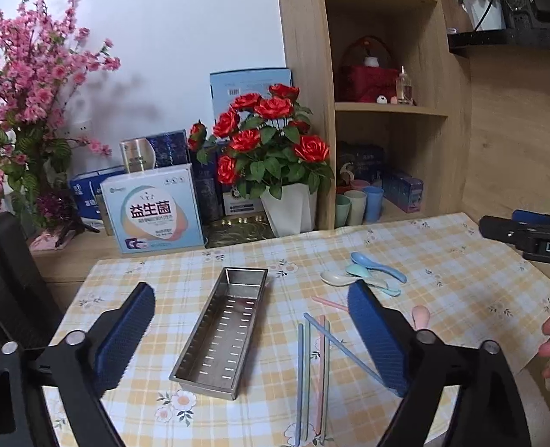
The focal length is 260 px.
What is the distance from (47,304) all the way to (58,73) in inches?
28.09

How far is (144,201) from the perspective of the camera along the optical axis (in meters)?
0.677

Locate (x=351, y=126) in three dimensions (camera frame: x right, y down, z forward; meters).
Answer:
(0.309, -0.377, 0.961)

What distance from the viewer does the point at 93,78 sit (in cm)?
71.6

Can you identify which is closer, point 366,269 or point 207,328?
point 207,328

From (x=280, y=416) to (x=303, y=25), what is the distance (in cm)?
86.8

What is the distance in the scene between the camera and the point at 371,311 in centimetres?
9.5

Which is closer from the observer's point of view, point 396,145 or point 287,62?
point 287,62

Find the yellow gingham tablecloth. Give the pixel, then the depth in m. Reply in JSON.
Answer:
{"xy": [445, 268], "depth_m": 0.548}

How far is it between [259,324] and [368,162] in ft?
2.512

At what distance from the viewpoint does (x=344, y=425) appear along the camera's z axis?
0.270 metres

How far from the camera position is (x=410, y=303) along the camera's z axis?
18.43 inches

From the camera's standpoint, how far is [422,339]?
7.3 cm

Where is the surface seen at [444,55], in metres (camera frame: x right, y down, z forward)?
(0.545, -0.503, 0.568)

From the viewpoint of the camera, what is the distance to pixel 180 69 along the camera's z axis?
78.4cm

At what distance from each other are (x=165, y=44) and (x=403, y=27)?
875 millimetres

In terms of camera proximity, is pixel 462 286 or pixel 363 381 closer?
pixel 363 381

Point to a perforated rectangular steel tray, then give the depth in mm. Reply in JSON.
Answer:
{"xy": [224, 332], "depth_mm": 440}

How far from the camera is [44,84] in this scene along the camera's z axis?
0.478m
